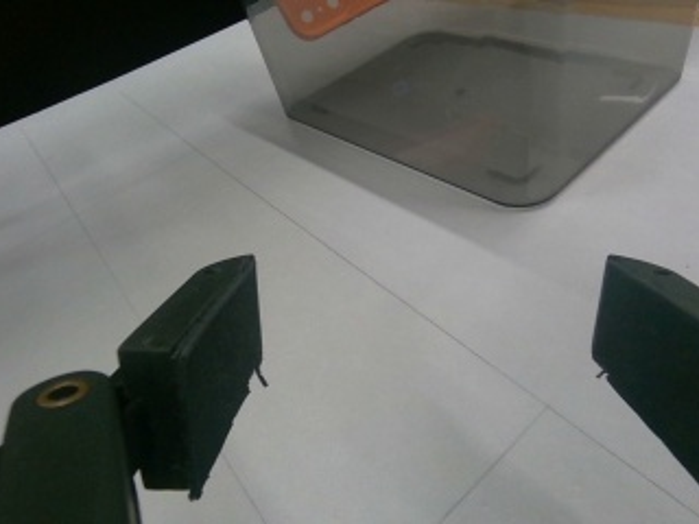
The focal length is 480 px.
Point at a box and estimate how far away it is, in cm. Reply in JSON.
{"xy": [488, 90], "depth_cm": 19.8}
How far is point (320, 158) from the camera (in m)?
0.303
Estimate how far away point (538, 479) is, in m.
0.145
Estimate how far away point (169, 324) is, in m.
0.072
